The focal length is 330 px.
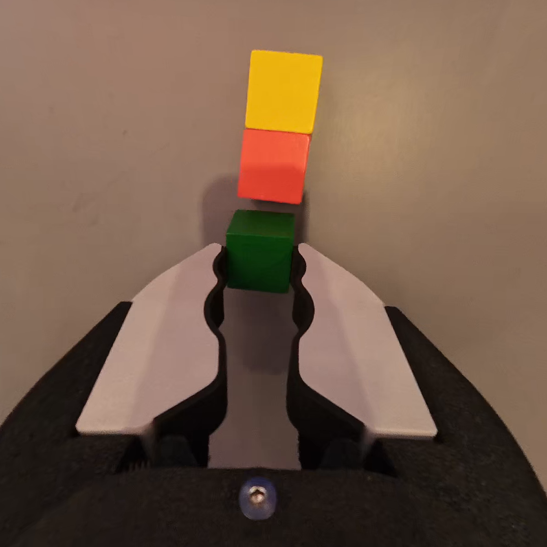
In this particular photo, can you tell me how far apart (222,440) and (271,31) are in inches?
8.20

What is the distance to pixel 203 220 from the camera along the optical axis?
0.514ft

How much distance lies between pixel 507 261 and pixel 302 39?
0.129 meters

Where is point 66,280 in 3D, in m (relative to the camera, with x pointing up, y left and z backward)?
(-0.003, 0.112, -0.174)

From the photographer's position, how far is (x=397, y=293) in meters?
0.158

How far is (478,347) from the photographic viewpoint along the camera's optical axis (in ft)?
0.528

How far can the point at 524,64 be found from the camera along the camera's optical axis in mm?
127

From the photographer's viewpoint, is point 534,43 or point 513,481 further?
point 534,43

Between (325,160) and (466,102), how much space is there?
58mm

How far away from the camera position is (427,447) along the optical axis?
0.205 ft

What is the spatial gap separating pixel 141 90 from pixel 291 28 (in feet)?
0.227

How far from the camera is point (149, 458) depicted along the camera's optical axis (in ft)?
0.213

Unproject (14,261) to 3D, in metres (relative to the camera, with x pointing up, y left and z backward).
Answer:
(0.007, 0.142, -0.174)

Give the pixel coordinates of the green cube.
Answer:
(259, 251)

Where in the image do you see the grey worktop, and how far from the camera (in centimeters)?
[40,88], 14.6 centimeters

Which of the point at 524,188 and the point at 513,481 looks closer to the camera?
the point at 513,481

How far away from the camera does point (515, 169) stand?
137 millimetres

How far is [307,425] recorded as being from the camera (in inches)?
2.93
